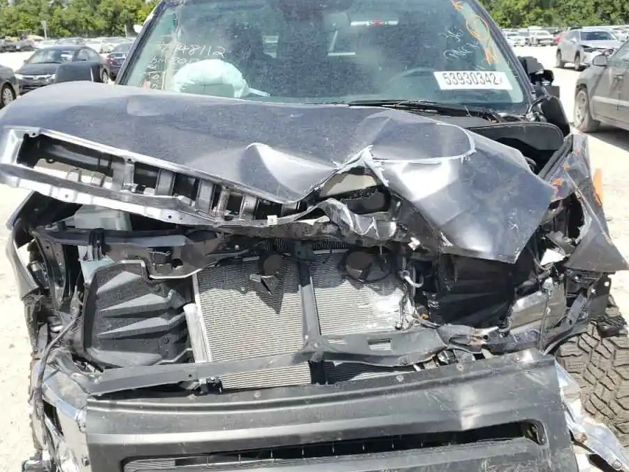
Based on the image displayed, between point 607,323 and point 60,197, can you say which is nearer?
point 60,197

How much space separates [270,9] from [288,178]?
1923mm

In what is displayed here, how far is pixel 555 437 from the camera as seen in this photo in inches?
80.1

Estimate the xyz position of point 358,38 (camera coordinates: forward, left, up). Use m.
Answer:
(3.56, -0.22, 1.00)

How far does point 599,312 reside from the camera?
8.56 feet

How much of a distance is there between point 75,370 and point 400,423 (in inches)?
42.1

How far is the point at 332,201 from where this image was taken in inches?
85.1

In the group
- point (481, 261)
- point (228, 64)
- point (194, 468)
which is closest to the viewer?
point (194, 468)

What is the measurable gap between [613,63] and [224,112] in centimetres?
961

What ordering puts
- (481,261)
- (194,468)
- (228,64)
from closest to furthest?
(194,468)
(481,261)
(228,64)

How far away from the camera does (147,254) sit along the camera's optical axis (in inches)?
90.5

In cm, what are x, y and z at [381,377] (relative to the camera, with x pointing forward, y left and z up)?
(217, -21, -45)

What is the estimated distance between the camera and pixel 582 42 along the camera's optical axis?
2413cm

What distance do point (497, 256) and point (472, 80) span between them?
64.7 inches

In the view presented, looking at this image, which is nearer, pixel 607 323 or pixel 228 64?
pixel 607 323

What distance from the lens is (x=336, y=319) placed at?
8.07 ft

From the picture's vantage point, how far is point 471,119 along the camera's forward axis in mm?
3090

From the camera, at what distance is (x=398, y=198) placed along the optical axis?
2.20 meters

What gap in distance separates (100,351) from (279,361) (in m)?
0.67

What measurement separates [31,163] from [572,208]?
6.11 ft

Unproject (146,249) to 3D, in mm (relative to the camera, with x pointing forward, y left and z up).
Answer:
(2298, 564, -45)

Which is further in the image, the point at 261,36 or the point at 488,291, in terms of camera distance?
the point at 261,36

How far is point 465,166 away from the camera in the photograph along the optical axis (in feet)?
7.22
